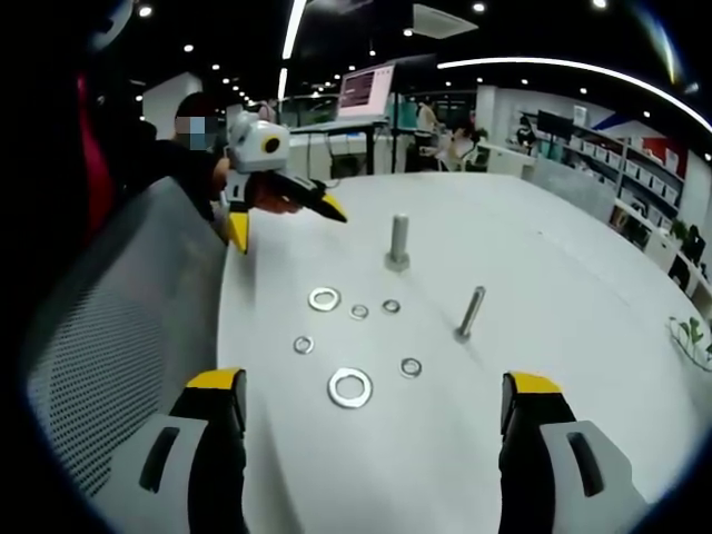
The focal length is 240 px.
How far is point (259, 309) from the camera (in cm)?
23.6
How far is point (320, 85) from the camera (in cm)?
390.0
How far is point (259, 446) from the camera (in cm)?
12.3
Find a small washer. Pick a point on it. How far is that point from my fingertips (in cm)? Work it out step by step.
Where the fingertips would meet: pixel (371, 380), depth ≈ 12.5 cm
Small washer: pixel (319, 292), depth ≈ 26.1 cm
Ahead = object depth - fingertip depth = 26.1 - 12.5 = 13.6 cm
Right of the fingertips ≈ -5.4 cm
Down from the fingertips ≈ -4.0 cm
Distance = √(ahead² + right² + down²) = √(13.6² + (-5.4)² + (-4.0)²) = 15.2 cm
